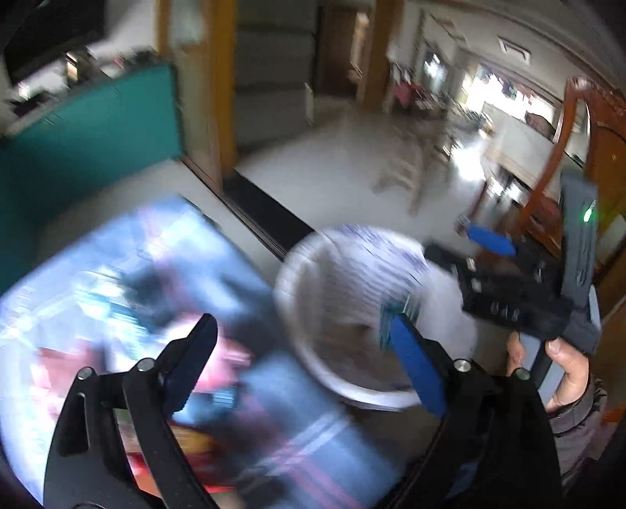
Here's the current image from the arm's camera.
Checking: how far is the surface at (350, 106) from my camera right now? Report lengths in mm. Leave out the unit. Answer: 3420
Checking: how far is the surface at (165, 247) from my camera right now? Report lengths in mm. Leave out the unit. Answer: 293
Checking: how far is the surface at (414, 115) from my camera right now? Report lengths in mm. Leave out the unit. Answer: 3317
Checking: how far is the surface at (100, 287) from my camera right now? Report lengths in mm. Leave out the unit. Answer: 190
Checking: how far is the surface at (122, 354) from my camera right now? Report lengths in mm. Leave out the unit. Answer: 171
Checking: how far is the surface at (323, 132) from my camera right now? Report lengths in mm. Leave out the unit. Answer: 2183
